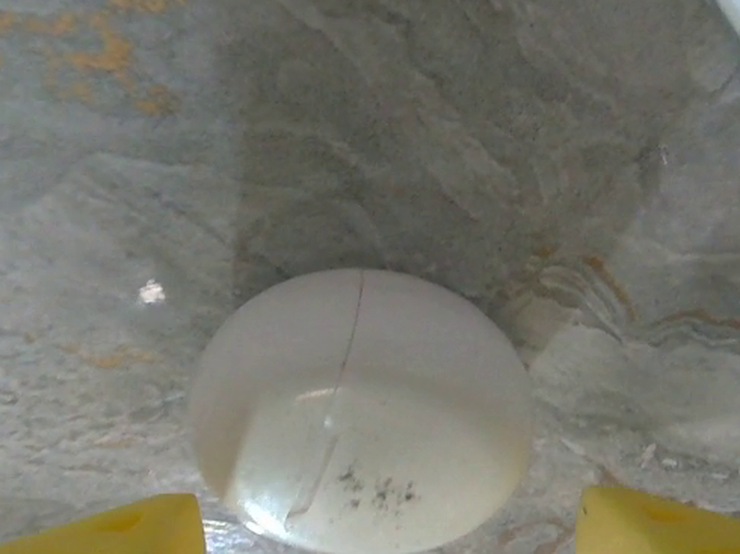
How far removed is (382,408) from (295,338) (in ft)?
0.049

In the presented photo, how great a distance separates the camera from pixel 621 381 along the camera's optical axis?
0.312 ft

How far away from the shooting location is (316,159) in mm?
76

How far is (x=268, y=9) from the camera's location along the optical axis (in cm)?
6.7

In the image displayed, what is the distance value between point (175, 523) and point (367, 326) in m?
0.041

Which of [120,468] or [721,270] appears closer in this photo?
[721,270]

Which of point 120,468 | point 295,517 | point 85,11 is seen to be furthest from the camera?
point 120,468

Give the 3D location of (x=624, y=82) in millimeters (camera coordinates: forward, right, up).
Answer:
(69, 30, 23)

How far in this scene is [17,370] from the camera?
0.100 m

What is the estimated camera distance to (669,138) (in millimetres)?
72

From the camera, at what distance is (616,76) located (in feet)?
0.225

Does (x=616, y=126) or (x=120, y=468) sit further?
(x=120, y=468)

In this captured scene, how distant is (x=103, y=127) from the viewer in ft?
0.248

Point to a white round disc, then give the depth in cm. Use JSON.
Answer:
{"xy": [360, 411], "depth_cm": 7.8}

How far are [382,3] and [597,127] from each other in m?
0.030

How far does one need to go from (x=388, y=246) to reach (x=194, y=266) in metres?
0.029

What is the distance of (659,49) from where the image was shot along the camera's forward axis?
67mm

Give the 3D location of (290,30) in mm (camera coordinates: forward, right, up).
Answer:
(68, -9, 28)
